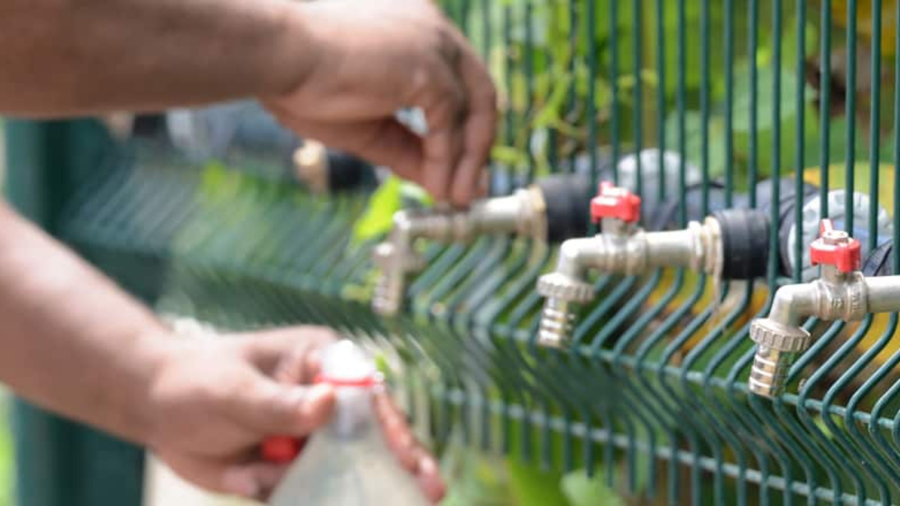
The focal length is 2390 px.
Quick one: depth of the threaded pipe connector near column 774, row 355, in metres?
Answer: 1.158 m
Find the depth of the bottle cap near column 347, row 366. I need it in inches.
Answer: 54.1 in
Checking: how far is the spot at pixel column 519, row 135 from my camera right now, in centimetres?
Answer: 148.9 cm
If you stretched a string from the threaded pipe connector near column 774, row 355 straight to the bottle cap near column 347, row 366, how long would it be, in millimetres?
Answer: 306 mm
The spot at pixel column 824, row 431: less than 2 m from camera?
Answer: Yes
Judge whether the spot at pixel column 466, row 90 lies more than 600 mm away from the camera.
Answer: Yes
